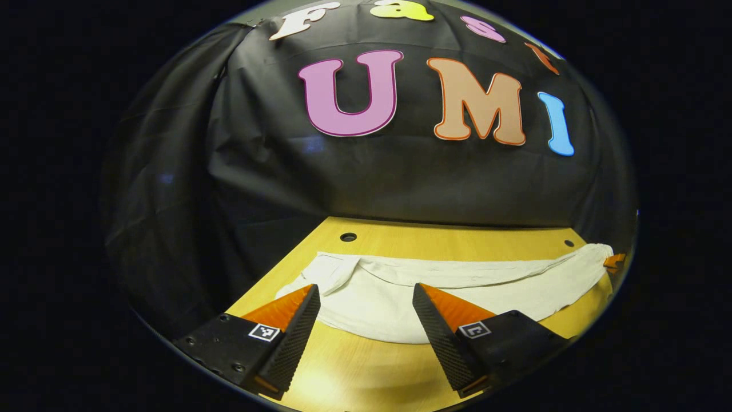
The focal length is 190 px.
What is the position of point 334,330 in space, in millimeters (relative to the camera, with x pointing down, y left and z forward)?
(234, 53, 245)

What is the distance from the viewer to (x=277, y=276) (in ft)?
1.28

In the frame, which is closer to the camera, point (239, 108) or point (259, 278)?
point (239, 108)

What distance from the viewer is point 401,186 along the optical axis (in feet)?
1.78

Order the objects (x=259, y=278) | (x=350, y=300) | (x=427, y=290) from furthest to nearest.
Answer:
(x=259, y=278)
(x=350, y=300)
(x=427, y=290)

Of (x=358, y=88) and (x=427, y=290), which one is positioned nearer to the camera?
(x=427, y=290)

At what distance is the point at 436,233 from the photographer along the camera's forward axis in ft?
1.81

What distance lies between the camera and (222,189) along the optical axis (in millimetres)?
567

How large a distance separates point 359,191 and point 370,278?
32.3cm

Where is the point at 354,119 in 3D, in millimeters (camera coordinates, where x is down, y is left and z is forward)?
(-286, 31, 457)

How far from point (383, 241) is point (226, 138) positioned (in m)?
0.70

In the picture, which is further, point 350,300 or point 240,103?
point 240,103

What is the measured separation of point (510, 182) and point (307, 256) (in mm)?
653

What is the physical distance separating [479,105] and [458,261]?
1.600 feet

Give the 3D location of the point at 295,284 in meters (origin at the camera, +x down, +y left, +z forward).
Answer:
(0.193, 0.157, 0.359)

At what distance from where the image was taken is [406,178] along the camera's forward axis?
527mm

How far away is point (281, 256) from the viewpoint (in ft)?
2.39

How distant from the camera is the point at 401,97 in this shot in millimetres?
396

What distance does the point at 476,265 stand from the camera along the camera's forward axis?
0.38 meters

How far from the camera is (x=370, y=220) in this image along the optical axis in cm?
66.1

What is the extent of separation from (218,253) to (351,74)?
2.992ft

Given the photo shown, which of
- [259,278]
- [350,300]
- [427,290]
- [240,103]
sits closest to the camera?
[427,290]

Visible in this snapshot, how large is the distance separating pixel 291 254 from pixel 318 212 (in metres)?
0.24
